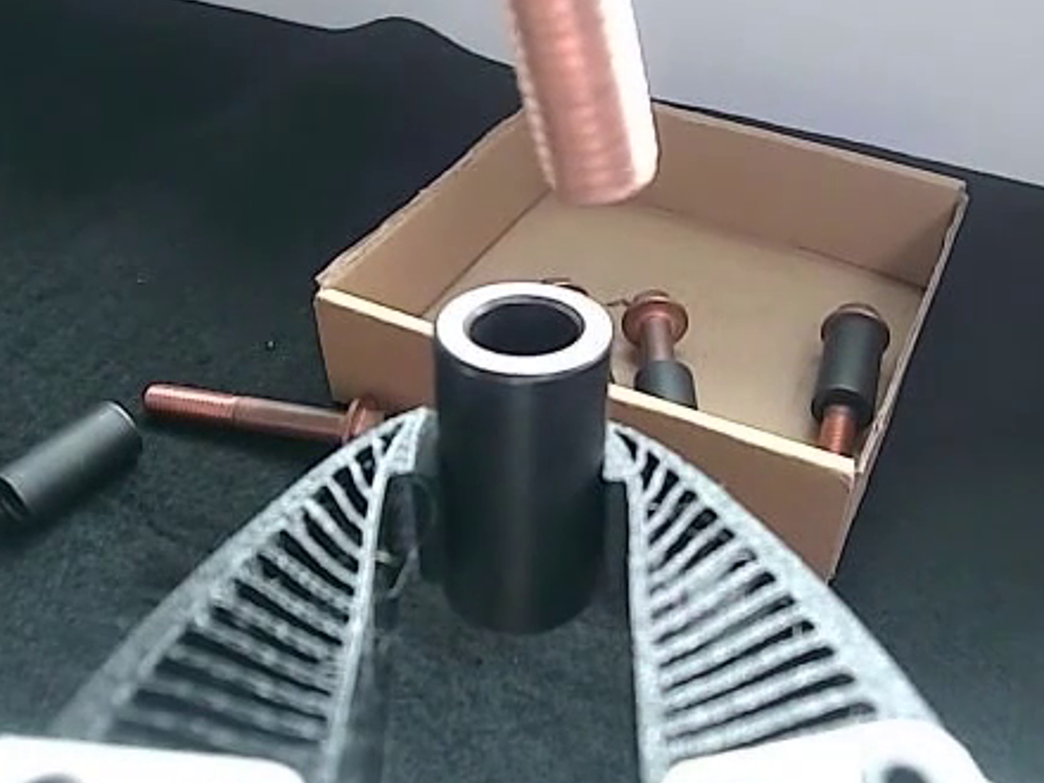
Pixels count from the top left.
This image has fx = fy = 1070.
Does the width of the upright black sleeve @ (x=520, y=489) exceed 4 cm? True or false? false
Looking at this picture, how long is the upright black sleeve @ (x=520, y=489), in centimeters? 3.9
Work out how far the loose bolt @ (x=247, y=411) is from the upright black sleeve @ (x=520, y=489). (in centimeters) 22.1
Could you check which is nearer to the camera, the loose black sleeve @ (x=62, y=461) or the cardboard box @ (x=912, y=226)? loose black sleeve
